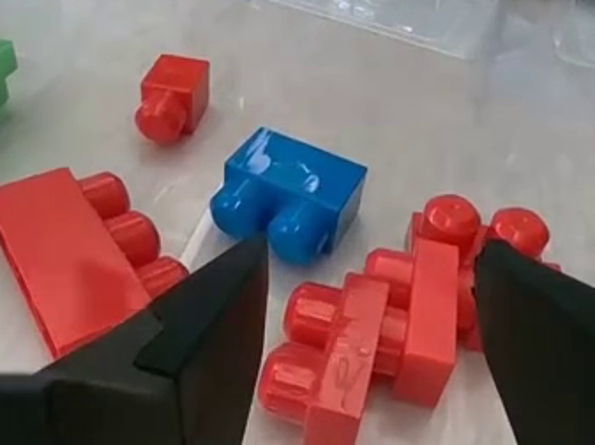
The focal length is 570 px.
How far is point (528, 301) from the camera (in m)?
0.080
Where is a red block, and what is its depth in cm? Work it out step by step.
Position in the image: (175, 82)
Endpoints: (141, 93), (205, 107)
Size in the image = √((205 - 141)² + (107 - 93)²) = 66 px
Real size ≈ 4.0 cm
Distance from the camera = focal length × real size / size in the image = 570 × 4.0 / 66 = 34.5 cm
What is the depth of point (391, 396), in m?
0.237
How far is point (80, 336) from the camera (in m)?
0.208
